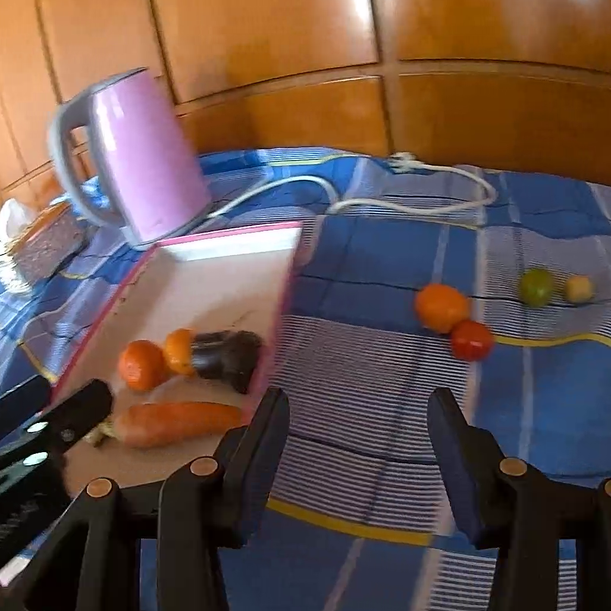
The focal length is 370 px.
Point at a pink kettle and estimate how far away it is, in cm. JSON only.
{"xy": [149, 168], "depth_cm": 38.8}
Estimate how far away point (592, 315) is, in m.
0.257
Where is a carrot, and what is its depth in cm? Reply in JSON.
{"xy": [142, 426], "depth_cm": 19.8}
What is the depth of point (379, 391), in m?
0.233
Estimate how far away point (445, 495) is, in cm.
17.3
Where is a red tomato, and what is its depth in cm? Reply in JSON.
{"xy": [472, 340], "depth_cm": 23.6}
